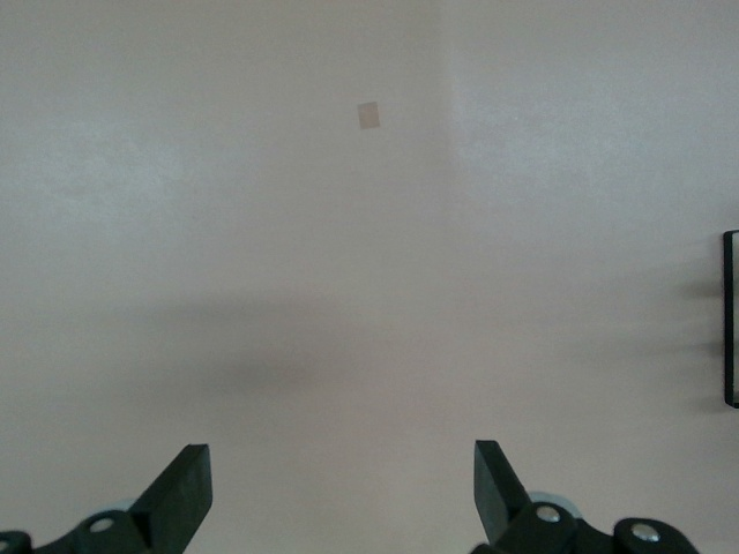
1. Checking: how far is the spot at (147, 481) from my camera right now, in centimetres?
It's 62.0 centimetres away.
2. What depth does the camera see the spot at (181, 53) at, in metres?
It's 0.532 metres away.
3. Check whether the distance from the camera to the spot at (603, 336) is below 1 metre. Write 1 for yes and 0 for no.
1
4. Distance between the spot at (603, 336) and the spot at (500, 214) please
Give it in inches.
About 8.1 inches.
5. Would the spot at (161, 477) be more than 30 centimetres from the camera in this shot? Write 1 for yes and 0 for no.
0
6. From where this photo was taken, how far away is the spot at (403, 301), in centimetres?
It's about 56.8 centimetres away.
